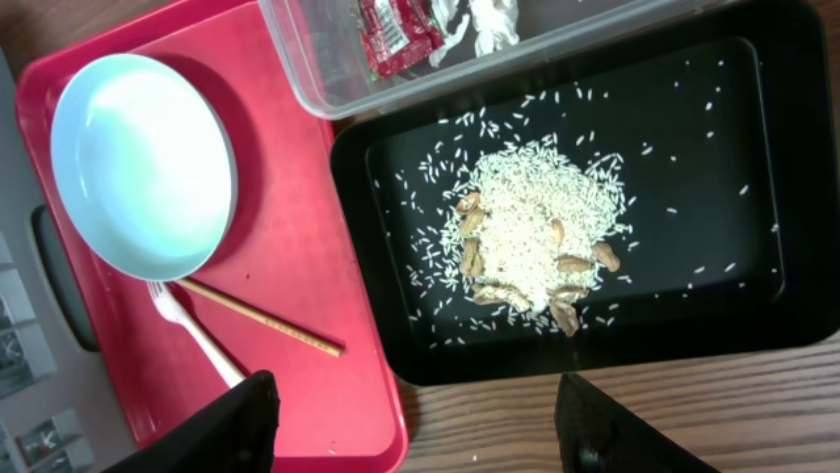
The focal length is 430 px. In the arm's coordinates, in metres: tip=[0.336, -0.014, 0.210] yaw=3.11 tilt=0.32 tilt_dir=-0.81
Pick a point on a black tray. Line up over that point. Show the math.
Black tray: at (748, 47)
Spot straight below the gripper: (488, 226)
Offset right in the picture ≈ 0.143 m
Offset up in the picture ≈ 0.112 m
Picture right, in the arm's axes = (cos(yaw), sin(yaw)) = (cos(3.11), sin(3.11)) = (-1.000, 0.032)
Picture up, in the arm's axes = (-sin(yaw), cos(yaw)) = (-0.032, -1.000)
Move = offset right · picture right + offset up · picture up = 0.143 · (-1.000, 0.032) + 0.112 · (-0.032, -1.000) = (-0.147, -0.107) m
Goal = tip + move = (0.336, -0.014) + (-0.147, -0.107) = (0.189, -0.121) m
Length of the move = √((-0.147)² + (-0.107)²) = 0.182 m
Lined up already (within 0.02 m)? 0.182 ≥ 0.02, so no
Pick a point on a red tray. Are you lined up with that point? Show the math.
Red tray: at (281, 264)
Spot straight below the gripper: (488, 226)
Offset right in the picture ≈ -0.170 m
Offset up in the picture ≈ -0.042 m
Picture right, in the arm's axes = (cos(yaw), sin(yaw)) = (cos(3.11), sin(3.11)) = (-1.000, 0.032)
Picture up, in the arm's axes = (-sin(yaw), cos(yaw)) = (-0.032, -1.000)
Move = offset right · picture right + offset up · picture up = -0.170 · (-1.000, 0.032) + (-0.042) · (-0.032, -1.000) = (0.171, 0.037) m
Goal = tip + move = (0.336, -0.014) + (0.171, 0.037) = (0.507, 0.023) m
Length of the move = √(0.171² + 0.037²) = 0.175 m
Lined up (within 0.02 m)? 0.175 ≥ 0.02, so no
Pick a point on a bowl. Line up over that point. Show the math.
Bowl: at (145, 164)
Spot straight below the gripper: (488, 226)
Offset right in the picture ≈ -0.294 m
Offset up in the picture ≈ 0.038 m
Picture right, in the arm's axes = (cos(yaw), sin(yaw)) = (cos(3.11), sin(3.11)) = (-1.000, 0.032)
Picture up, in the arm's axes = (-sin(yaw), cos(yaw)) = (-0.032, -1.000)
Move = offset right · picture right + offset up · picture up = -0.294 · (-1.000, 0.032) + 0.038 · (-0.032, -1.000) = (0.293, -0.047) m
Goal = tip + move = (0.336, -0.014) + (0.293, -0.047) = (0.629, -0.061) m
Length of the move = √(0.293² + (-0.047)²) = 0.297 m
Lined up already (within 0.02 m)? 0.297 ≥ 0.02, so no
